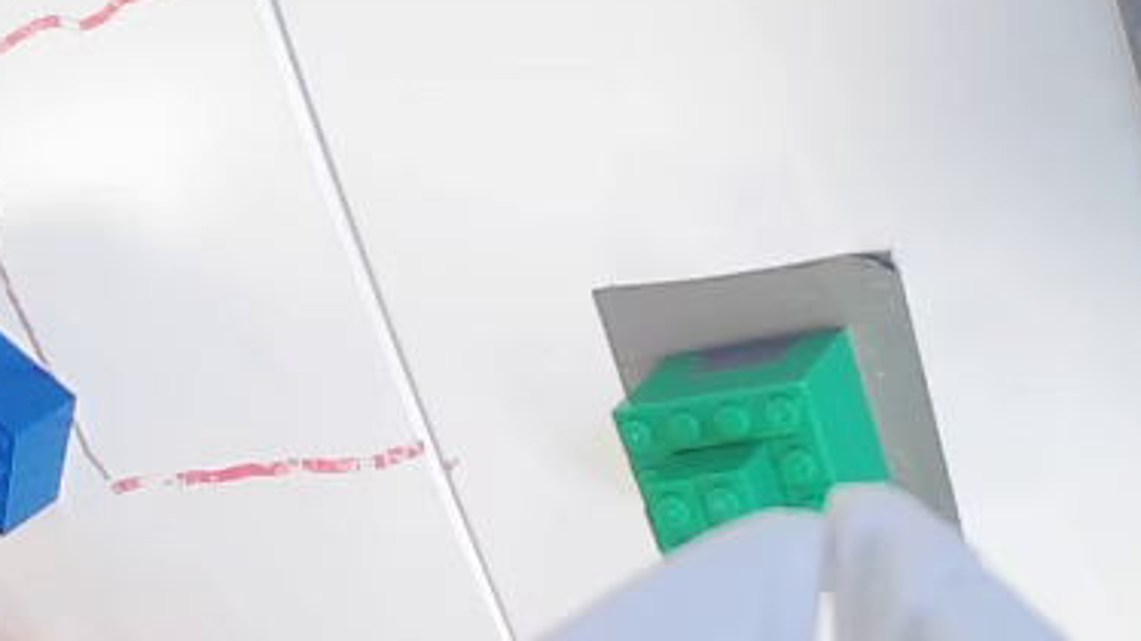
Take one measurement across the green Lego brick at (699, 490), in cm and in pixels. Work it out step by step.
True span: about 1.9 cm
Edges: (652, 510), (774, 461)
Span in pixels = sqrt((774 - 652)^2 + (510 - 461)^2) = 131 px
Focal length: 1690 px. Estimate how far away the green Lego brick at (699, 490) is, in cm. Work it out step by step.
Distance from the camera = focal length * true span / span in pixels = 1690 * 1.9 / 131 = 24.5 cm
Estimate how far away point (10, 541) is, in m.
0.37
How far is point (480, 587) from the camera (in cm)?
30.0
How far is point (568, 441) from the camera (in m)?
0.28
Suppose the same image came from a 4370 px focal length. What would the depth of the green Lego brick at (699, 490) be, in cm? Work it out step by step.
Distance from the camera = focal length * true span / span in pixels = 4370 * 1.9 / 131 = 63.4 cm
